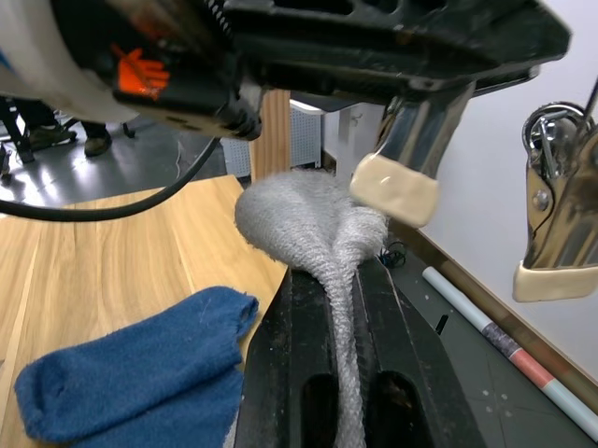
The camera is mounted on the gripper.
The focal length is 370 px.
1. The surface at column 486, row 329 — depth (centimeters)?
103.4 cm.
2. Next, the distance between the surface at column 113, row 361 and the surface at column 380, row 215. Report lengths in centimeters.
26.8 cm.
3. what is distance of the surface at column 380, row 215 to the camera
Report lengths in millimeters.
94 mm.
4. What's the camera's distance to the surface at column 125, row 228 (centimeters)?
44.0 cm.
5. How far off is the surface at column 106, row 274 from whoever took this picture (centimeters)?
37.3 cm.
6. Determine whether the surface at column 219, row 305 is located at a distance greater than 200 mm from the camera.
Yes.
